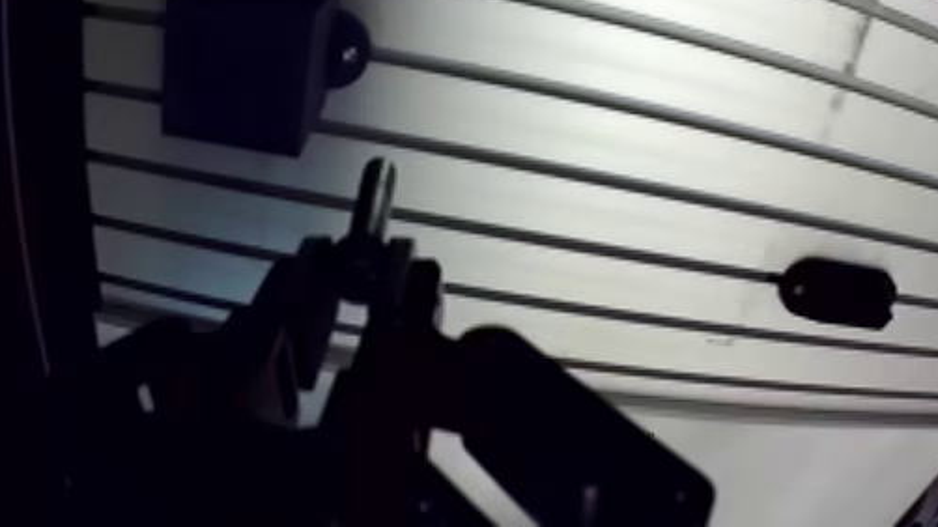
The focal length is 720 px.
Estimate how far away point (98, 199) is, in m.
0.436
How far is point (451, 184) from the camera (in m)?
0.437
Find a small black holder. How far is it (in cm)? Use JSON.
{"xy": [266, 45], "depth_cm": 31.9}
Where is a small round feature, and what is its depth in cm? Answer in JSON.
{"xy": [348, 32], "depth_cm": 37.8}
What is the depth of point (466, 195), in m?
0.441
